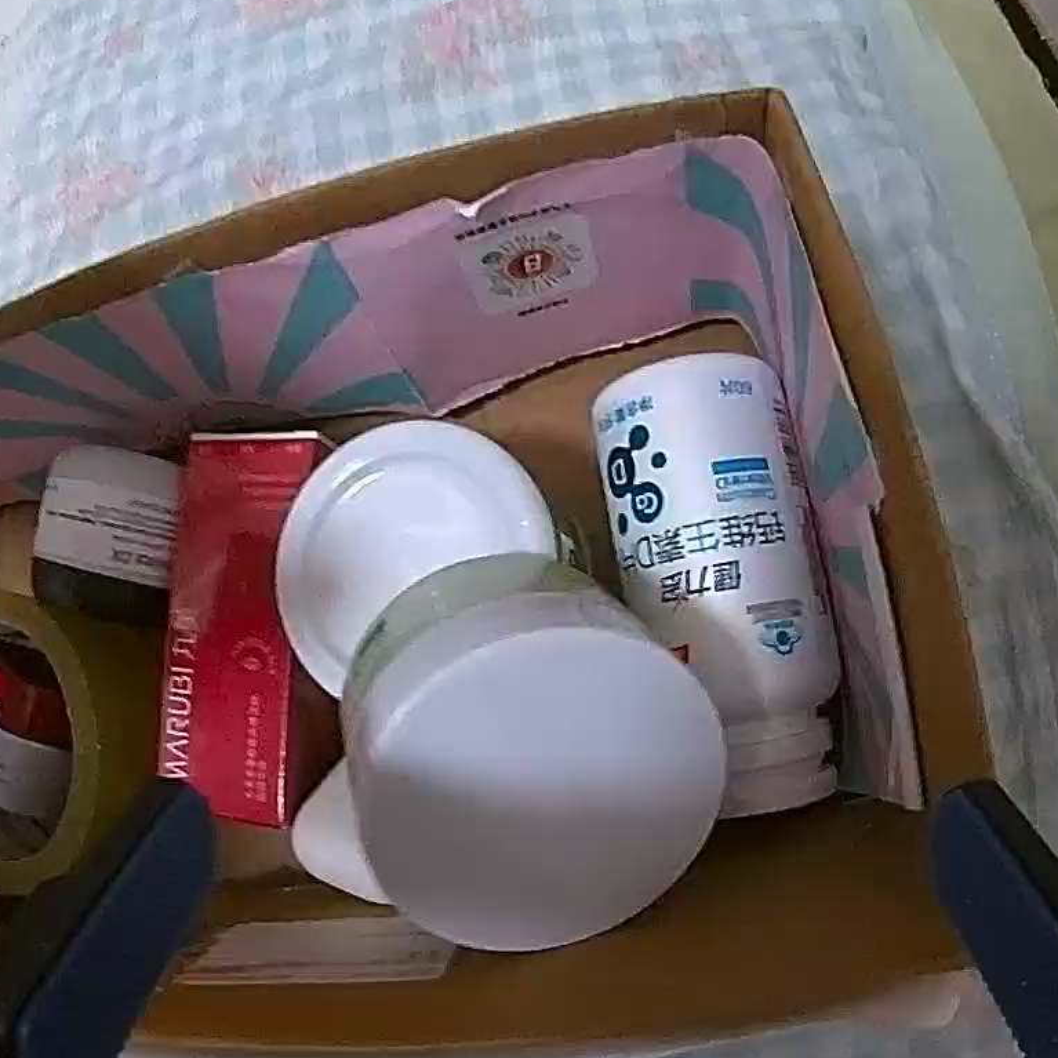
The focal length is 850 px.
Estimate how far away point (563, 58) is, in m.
0.27
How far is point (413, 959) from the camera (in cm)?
15.9
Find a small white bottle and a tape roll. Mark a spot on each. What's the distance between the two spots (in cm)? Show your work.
Small white bottle: at (713, 534), depth ≈ 18.3 cm
Tape roll: at (108, 665), depth ≈ 21.9 cm
Gap in the image plane ≈ 16.9 cm
Depth gap = 21.9 − 18.3 = 3.6 cm
Total distance = √(gap in the image plane² + depth gap²) = √(16.9² + 3.6²) = 17.3 cm
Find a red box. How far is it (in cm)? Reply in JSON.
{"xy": [246, 727], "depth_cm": 20.3}
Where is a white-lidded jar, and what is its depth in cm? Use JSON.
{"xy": [530, 752], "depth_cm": 14.0}
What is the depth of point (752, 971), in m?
0.13
